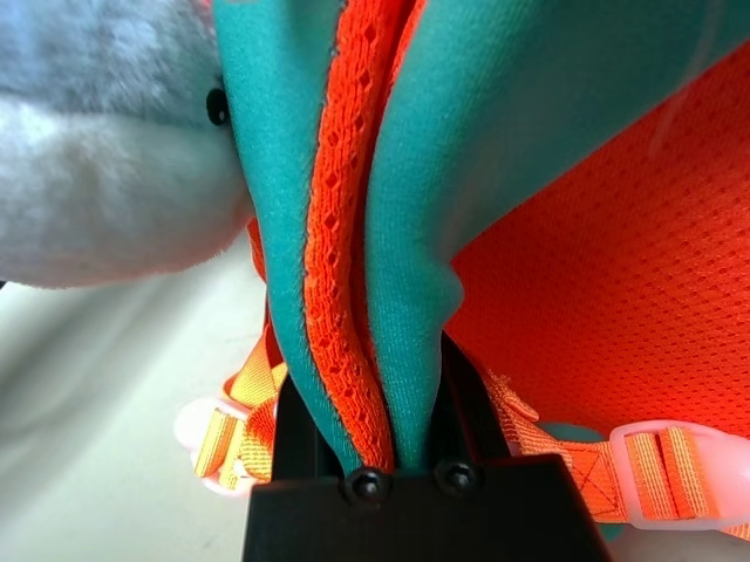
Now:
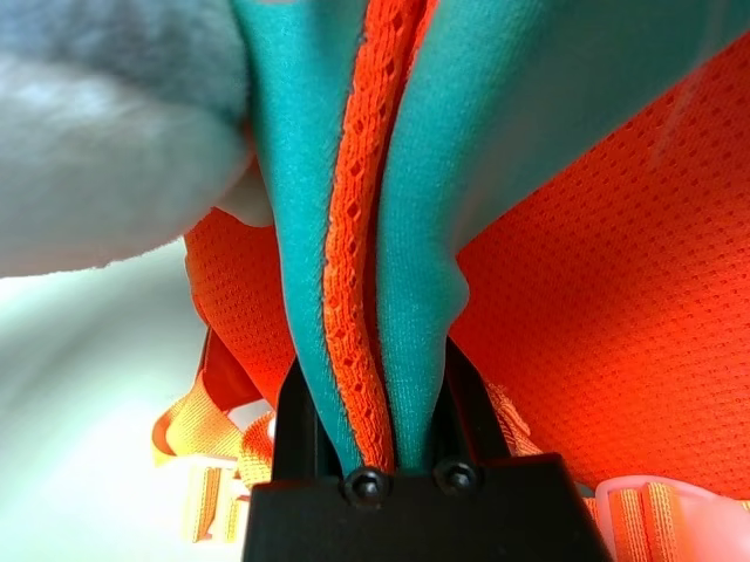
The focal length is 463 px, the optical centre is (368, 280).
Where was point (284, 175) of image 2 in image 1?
moved
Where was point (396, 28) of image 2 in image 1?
moved
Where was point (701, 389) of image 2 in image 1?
out of view
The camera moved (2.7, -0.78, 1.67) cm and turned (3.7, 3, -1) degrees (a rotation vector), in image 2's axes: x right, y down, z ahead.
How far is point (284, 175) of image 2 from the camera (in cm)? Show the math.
Same point in image 1: it moved, so can't triangulate
Depth ≈ 6.6 cm
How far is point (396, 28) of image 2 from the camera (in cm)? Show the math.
Same point in image 1: it moved, so can't triangulate
Depth ≈ 5.6 cm
